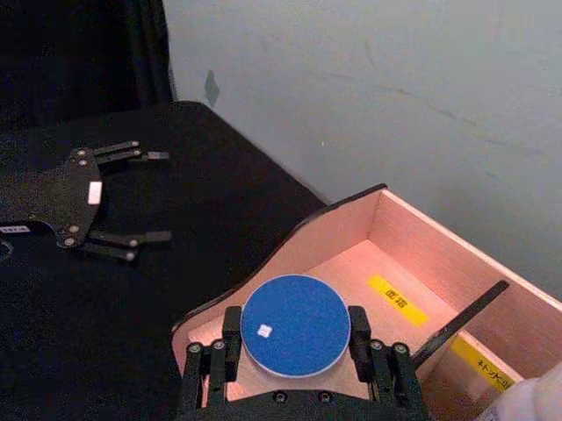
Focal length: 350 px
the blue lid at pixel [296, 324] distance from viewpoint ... 14.8 centimeters
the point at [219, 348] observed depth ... 13.7 centimeters
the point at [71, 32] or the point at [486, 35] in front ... The point at [486, 35]
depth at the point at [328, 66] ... 39.9 centimeters
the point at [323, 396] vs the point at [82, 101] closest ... The point at [323, 396]
